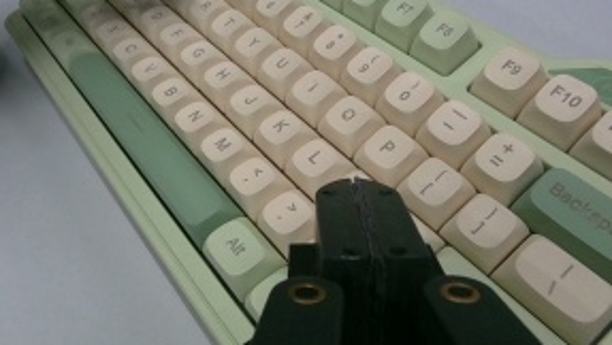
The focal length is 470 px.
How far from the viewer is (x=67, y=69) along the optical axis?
0.21 m

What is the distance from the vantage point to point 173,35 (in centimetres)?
20.0

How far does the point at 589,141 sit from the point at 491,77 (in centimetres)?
3.5

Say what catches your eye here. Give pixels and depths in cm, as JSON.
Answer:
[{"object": "keyboard", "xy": [310, 71], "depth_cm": 17.3}]

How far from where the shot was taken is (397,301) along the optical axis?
0.232 ft

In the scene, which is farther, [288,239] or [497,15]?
[497,15]

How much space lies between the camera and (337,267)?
0.229 ft

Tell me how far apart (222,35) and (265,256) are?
0.10 meters

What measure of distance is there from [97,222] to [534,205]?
160 millimetres

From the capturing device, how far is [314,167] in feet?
0.48

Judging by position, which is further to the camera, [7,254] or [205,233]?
[7,254]

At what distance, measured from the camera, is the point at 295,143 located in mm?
155

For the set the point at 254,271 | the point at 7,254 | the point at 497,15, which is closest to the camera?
the point at 254,271

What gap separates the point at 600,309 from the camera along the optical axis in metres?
0.11

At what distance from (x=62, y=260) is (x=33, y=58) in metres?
0.10

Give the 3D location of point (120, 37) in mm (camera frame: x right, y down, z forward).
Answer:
(-82, -60, 208)

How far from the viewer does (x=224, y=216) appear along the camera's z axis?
0.479 ft

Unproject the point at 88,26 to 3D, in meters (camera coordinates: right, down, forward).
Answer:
(-0.101, -0.068, 0.219)
